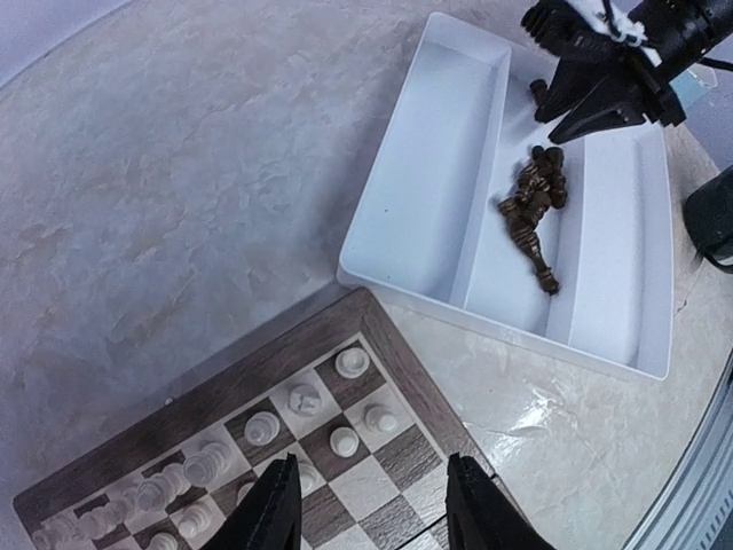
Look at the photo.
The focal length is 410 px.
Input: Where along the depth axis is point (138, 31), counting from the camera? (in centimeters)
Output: 30.5 cm
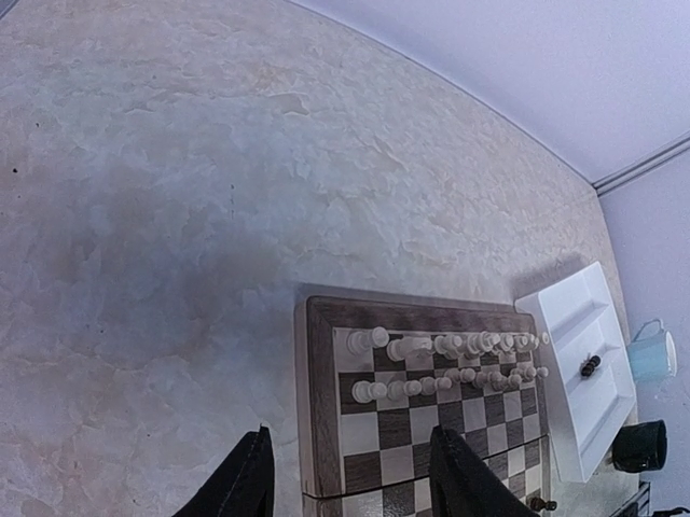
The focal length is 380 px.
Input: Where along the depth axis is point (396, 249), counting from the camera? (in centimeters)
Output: 36.2 cm
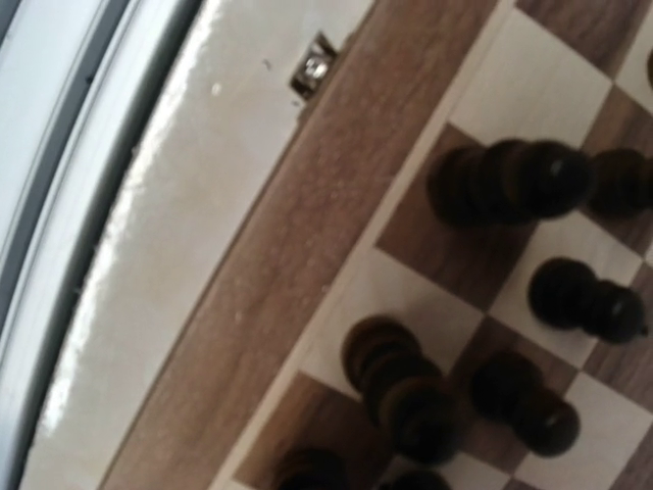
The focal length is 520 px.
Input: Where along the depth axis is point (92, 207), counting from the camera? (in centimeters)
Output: 12.6 cm
